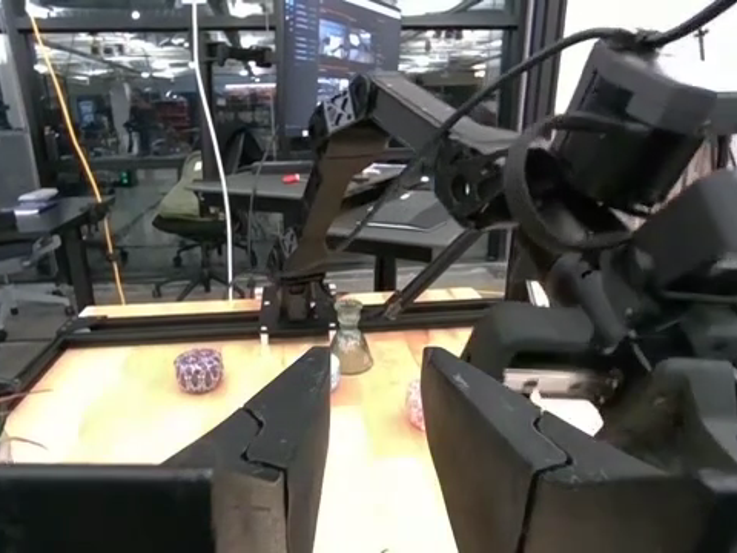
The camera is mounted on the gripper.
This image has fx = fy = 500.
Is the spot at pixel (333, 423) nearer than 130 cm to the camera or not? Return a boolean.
True
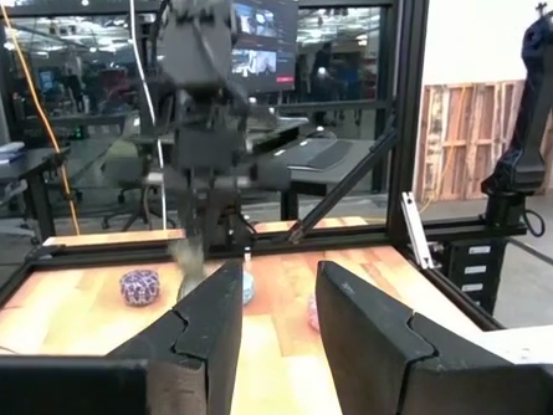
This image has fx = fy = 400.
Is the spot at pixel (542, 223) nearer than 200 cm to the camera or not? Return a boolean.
True
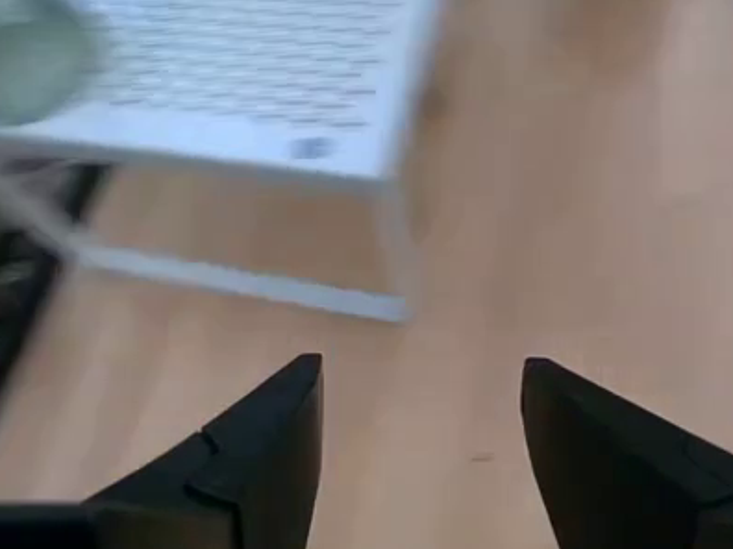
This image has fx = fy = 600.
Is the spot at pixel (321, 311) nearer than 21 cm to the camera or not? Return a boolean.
False
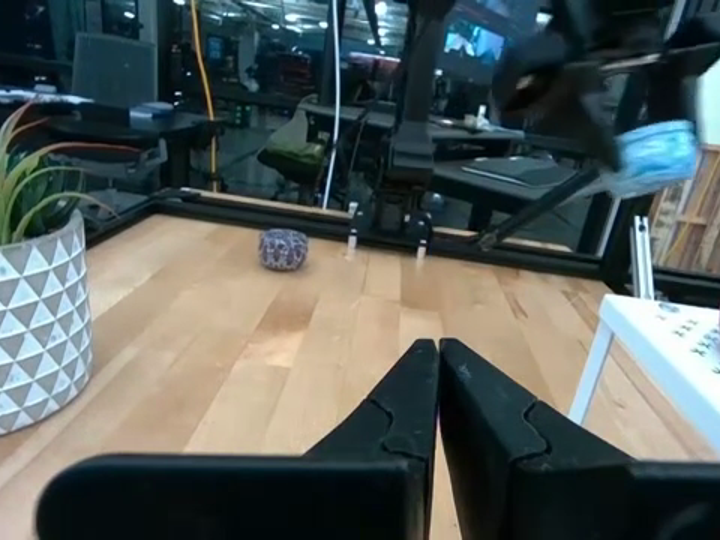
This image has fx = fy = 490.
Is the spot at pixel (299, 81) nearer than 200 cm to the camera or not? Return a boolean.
False
